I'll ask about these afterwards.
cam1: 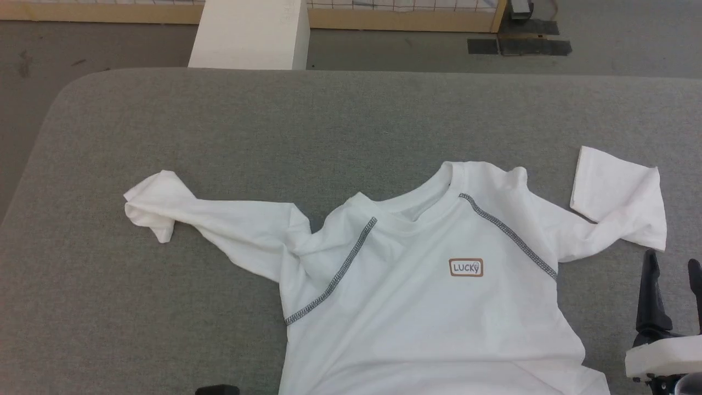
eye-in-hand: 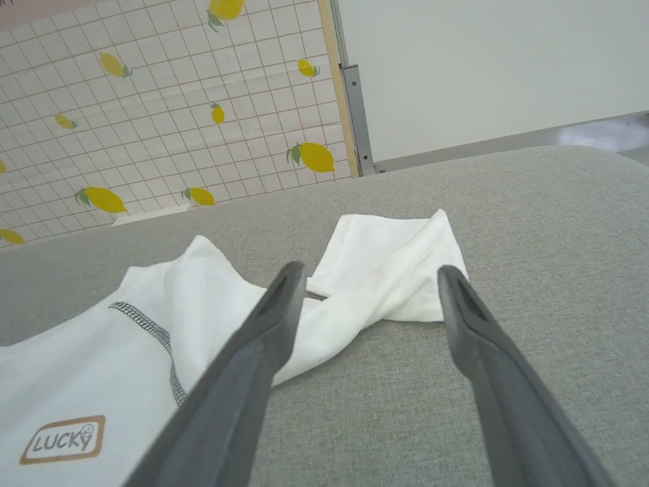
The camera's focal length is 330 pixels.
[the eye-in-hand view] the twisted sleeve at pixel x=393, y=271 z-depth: 20.8 cm.
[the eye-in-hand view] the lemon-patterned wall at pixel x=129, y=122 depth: 82.8 cm.
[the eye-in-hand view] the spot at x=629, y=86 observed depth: 91.3 cm.
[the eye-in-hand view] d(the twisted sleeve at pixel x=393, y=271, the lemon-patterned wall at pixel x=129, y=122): 85.6 cm.
